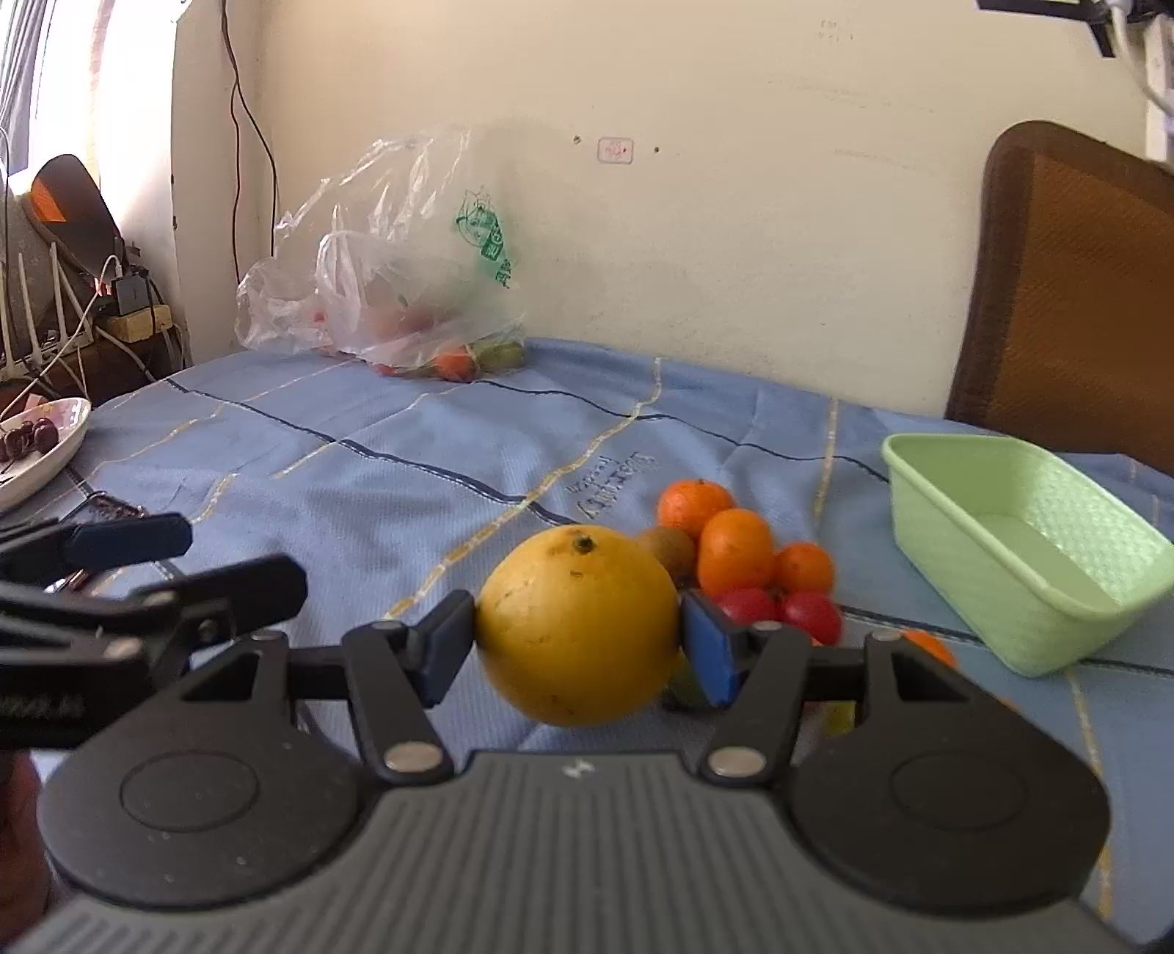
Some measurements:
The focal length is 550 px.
Input: narrower than 30 millimeters, the yellow fruit at x=577, y=614? (yes/no)
Output: no
Input: Quick check: how far is the small tan round fruit at x=670, y=544 from the basket at x=1029, y=548?
Output: approx. 259 millimeters
Input: The yellow fruit at x=577, y=614 to the red tomato at x=813, y=614, how far?
Output: approx. 129 millimeters
Input: depth of the red tomato at x=813, y=614
Output: approx. 196 millimeters
Input: Compare the basket with the yellow fruit at x=577, y=614: which one is closer to the camera?
Output: the yellow fruit
